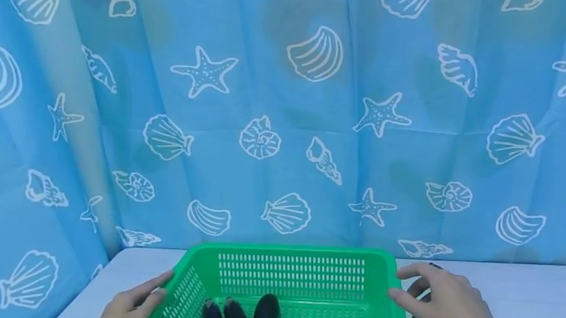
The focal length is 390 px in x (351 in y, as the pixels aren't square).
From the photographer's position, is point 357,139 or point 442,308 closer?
point 442,308

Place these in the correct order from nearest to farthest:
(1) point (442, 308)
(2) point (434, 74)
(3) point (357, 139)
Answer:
(1) point (442, 308)
(2) point (434, 74)
(3) point (357, 139)

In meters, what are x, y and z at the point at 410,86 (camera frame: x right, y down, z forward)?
(0.207, -0.131, 0.612)

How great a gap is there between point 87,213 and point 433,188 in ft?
2.107

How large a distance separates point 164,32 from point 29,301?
506mm

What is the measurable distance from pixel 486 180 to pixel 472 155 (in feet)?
0.213

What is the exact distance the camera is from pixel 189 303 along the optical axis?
63.8 centimetres

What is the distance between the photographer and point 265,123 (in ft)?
2.286

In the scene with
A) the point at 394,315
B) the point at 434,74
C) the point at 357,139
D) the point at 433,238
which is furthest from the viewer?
the point at 433,238

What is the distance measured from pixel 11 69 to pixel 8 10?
0.095 m

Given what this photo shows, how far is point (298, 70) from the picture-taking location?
63.0cm

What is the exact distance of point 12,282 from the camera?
2.076ft

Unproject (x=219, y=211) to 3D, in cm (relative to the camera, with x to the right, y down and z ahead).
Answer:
(-12.2, 11.3, 78.6)

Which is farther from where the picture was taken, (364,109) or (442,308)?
(364,109)

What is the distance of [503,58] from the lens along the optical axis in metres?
0.562

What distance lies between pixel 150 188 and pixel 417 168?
50.9 centimetres

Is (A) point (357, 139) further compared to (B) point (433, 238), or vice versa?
(B) point (433, 238)

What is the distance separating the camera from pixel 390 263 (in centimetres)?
61.0

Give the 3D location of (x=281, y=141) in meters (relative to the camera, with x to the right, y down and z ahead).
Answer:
(-0.001, -0.035, 0.707)

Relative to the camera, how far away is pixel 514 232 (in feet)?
2.284

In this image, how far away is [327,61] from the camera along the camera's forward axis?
24.08 inches

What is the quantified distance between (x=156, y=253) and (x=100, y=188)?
182mm

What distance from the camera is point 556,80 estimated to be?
0.573 metres
